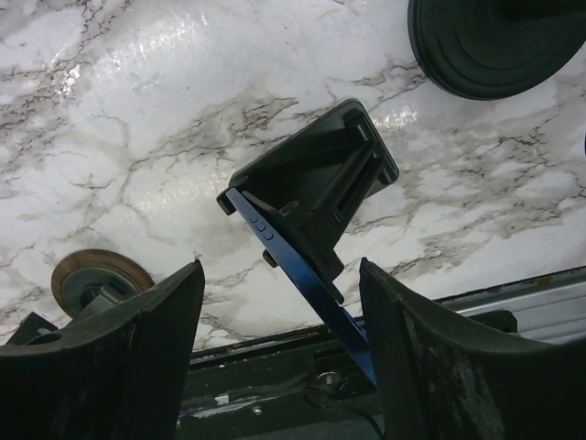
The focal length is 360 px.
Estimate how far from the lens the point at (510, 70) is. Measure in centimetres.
22.7 centimetres
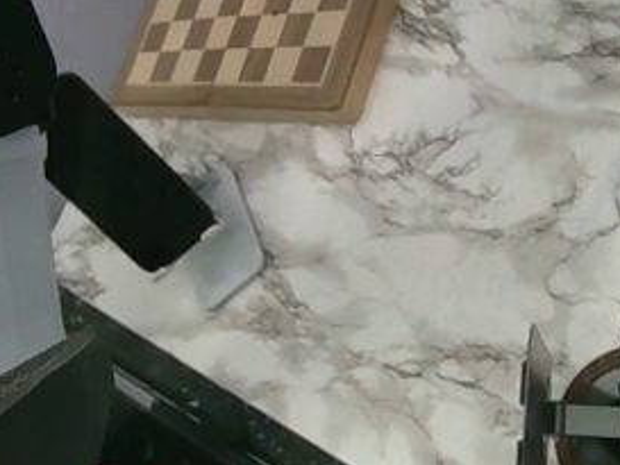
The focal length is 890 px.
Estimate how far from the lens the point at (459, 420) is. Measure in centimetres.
52.6 centimetres
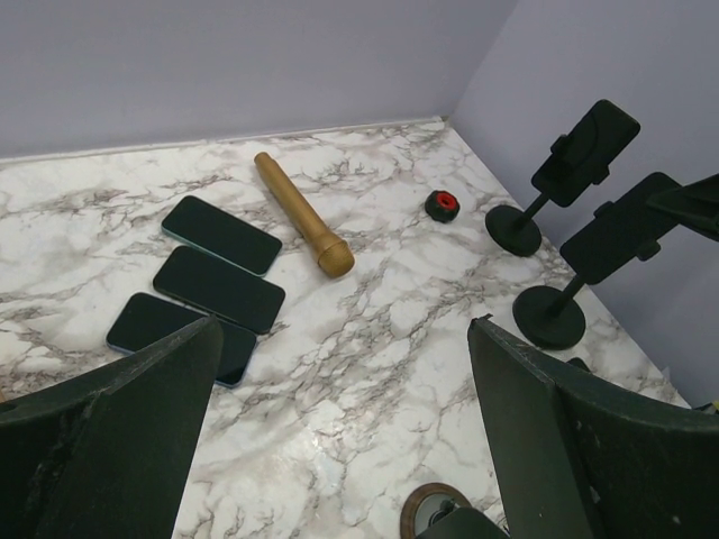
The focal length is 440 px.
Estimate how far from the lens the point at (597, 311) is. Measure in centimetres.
76.8 centimetres
